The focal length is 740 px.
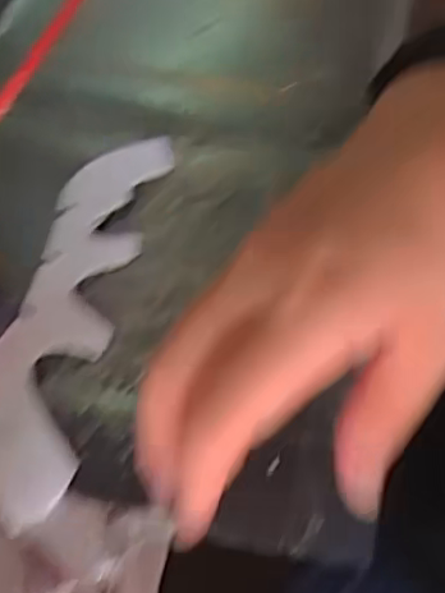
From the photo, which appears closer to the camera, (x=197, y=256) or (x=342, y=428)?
(x=342, y=428)

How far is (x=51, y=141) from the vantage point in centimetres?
47.7

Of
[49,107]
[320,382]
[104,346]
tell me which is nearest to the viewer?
[320,382]

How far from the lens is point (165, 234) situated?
0.43m

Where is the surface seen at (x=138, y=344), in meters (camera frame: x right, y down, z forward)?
(-0.045, 0.026, 0.406)

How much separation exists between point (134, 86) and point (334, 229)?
0.34m

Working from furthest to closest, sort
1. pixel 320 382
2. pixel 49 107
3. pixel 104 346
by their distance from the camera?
pixel 49 107, pixel 104 346, pixel 320 382

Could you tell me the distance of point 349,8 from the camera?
477mm

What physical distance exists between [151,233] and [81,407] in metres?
0.11

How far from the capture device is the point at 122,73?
1.654ft

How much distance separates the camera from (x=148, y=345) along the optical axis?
406 mm

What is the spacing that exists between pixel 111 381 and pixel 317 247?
8.71 inches

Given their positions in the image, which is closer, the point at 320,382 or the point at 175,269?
the point at 320,382

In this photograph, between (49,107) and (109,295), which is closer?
(109,295)

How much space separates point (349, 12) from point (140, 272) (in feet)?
0.74

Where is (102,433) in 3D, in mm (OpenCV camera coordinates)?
(-60, 69, 381)

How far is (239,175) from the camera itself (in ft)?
1.46

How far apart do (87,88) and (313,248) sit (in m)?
0.35

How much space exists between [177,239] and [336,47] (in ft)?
0.64

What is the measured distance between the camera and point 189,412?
21.4 centimetres

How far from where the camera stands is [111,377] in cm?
39.6

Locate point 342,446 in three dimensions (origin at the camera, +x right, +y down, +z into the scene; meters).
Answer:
(0.035, 0.043, 0.213)

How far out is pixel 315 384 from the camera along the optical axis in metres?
0.20
